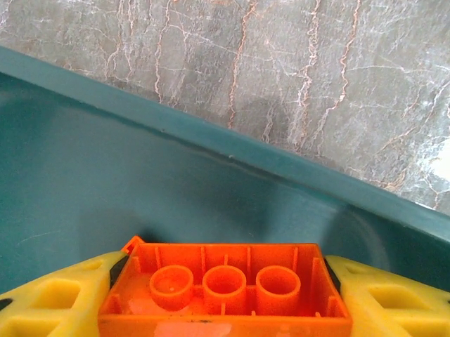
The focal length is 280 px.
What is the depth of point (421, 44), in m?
0.116
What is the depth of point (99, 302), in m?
0.065
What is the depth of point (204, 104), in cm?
12.9
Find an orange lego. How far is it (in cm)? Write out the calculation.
Location: (174, 289)
Endpoints: (112, 287), (334, 287)
Size in the image = 334 - 112 = 222 px
Physical size: about 6.1 cm
Depth = focal length * physical size / size in the image = 280 * 6.1 / 222 = 7.7 cm
